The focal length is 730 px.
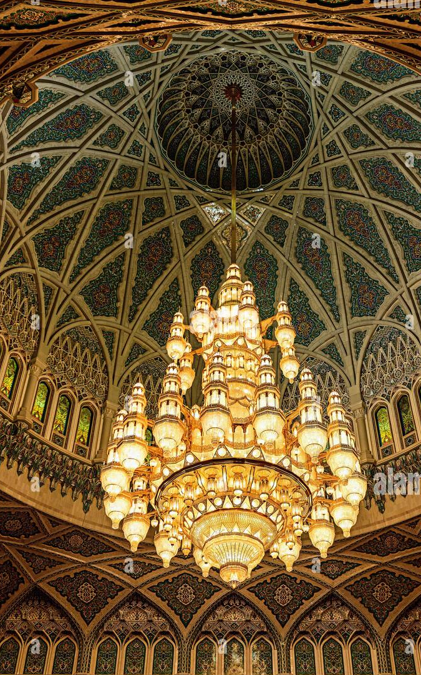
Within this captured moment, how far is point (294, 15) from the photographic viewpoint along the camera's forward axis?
261 inches

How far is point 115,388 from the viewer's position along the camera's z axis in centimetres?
1362

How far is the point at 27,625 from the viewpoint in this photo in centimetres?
1267

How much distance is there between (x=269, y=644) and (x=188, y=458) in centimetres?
636

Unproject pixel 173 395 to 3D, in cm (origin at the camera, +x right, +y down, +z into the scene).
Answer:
(-42, 65, 809)

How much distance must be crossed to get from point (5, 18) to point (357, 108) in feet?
26.0

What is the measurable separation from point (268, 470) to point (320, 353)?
6.46 meters

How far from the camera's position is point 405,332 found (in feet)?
42.8

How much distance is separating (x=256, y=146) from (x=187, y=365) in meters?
6.43

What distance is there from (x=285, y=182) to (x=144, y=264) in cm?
315

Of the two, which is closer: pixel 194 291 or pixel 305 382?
pixel 305 382

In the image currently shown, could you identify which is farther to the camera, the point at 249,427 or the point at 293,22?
the point at 249,427

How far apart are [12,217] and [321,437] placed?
727cm

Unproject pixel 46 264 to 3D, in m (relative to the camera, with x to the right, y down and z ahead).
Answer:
(-2.97, -1.32, 13.25)

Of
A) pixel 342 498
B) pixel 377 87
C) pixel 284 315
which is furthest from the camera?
pixel 377 87

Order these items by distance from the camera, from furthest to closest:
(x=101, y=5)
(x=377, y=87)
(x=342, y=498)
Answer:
(x=377, y=87) → (x=342, y=498) → (x=101, y=5)

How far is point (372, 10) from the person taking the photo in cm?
644

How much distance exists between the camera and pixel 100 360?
13.8 m

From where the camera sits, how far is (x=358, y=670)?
12178 mm

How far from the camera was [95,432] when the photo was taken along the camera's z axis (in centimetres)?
1308

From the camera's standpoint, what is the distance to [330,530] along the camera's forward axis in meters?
7.79

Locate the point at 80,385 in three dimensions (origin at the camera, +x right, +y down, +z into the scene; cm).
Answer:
(-237, 88, 1329)

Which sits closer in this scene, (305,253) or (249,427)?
(249,427)
